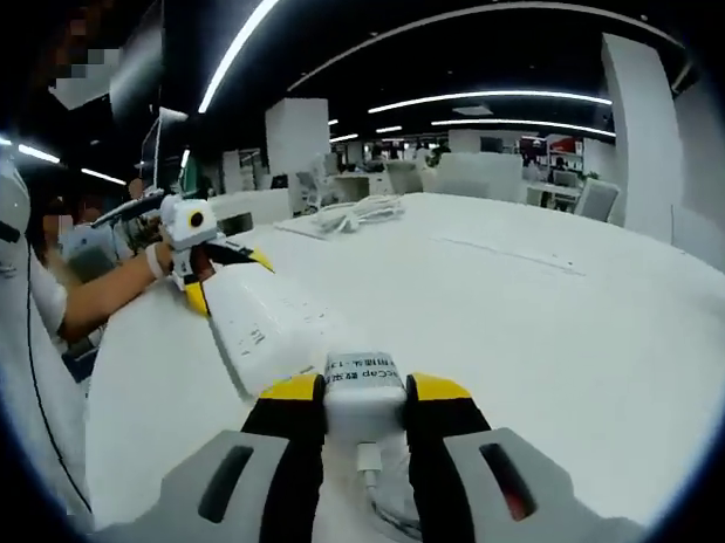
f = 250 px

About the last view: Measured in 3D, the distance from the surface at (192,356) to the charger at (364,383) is 18.9 centimeters.
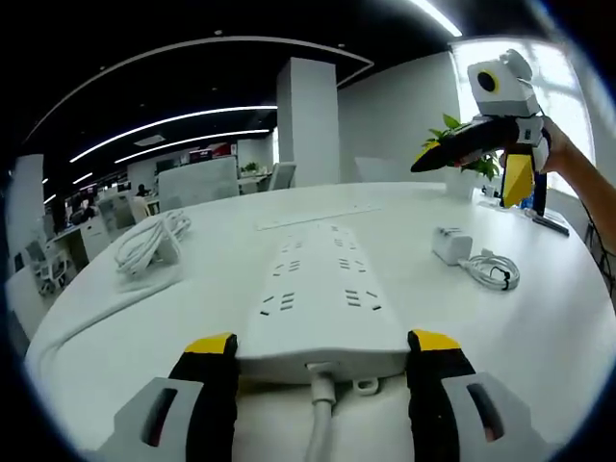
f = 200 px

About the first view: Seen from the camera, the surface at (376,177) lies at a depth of 299.3 centimeters.
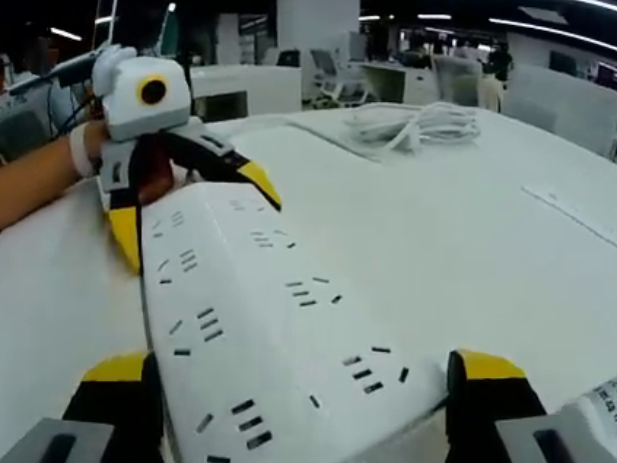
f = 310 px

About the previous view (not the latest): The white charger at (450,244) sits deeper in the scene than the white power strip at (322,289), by 6.6 centimeters.
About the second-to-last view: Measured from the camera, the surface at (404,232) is 30.7 centimeters away.
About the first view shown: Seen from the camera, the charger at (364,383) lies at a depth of 10.0 centimeters.
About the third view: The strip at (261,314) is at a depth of 11.1 centimeters.
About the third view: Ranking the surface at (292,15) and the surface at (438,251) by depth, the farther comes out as the surface at (292,15).
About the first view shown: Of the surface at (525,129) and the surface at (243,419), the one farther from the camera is the surface at (525,129).
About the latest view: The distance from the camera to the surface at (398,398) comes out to 8.7 centimeters.
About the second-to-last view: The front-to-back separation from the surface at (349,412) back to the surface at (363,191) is 70.2 centimeters.
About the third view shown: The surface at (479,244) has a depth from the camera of 21.0 centimeters.
